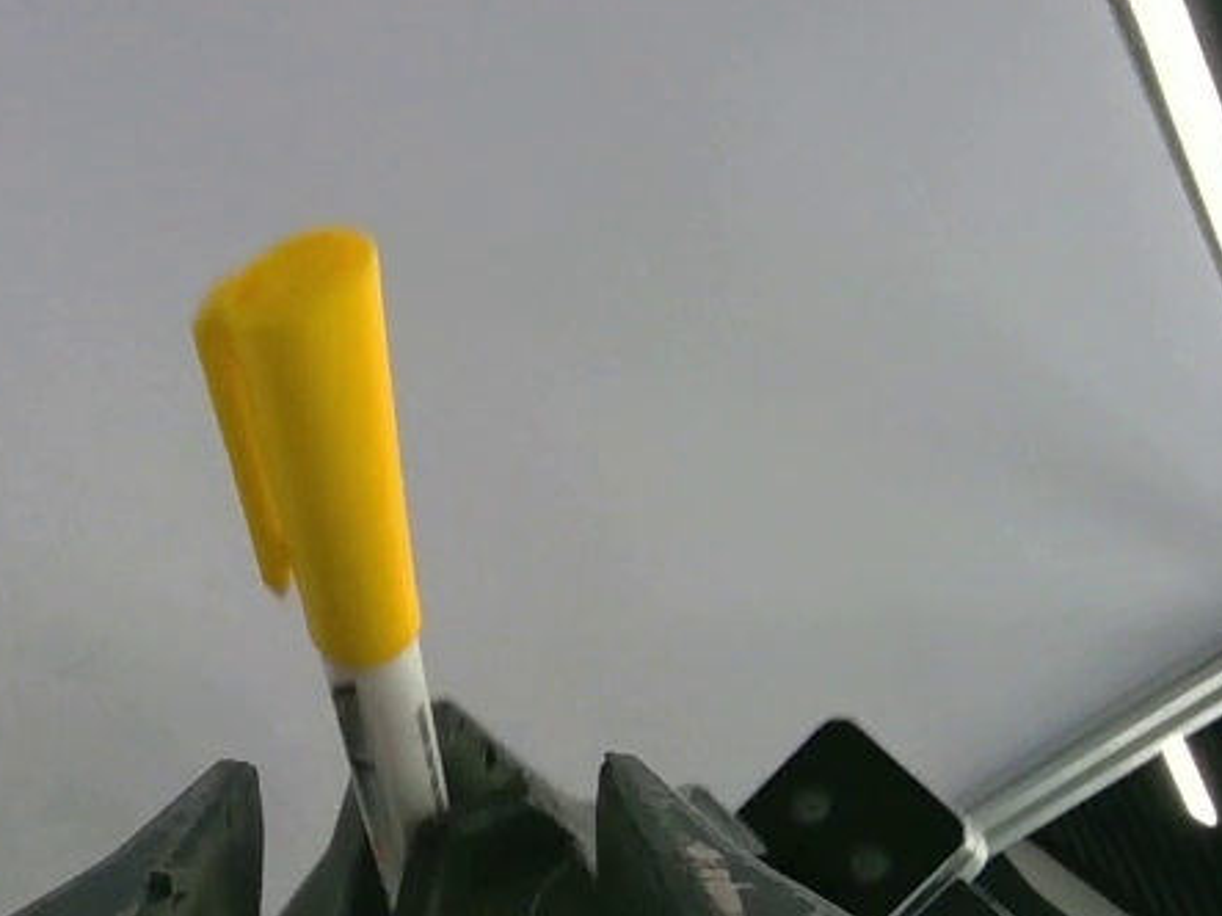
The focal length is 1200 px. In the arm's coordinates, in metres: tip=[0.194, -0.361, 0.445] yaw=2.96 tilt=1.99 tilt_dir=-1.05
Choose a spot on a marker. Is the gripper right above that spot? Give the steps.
Marker: pixel (288, 324)
Where the gripper would land: (425, 781)
Offset right in the picture ≈ -0.043 m
Offset up in the picture ≈ -0.060 m, after correcting for the viewing angle (in raw pixels, the point is above the landing spot)
Picture right, in the arm's axes = (cos(yaw), sin(yaw)) = (cos(2.96), sin(2.96)) = (-0.984, 0.181)
Picture up, in the arm's axes = (-sin(yaw), cos(yaw)) = (-0.181, -0.984)
Move = offset right * picture right + offset up * picture up = -0.043 * (-0.984, 0.181) + (-0.060) * (-0.181, -0.984) = (0.053, 0.051) m
Target = tip + move = (0.194, -0.361) + (0.053, 0.051) = (0.247, -0.310) m
Distance to move = sqrt(0.053^2 + 0.051^2) = 0.074 m
Lined up (within 0.02 m)? 0.074 >= 0.02, so no
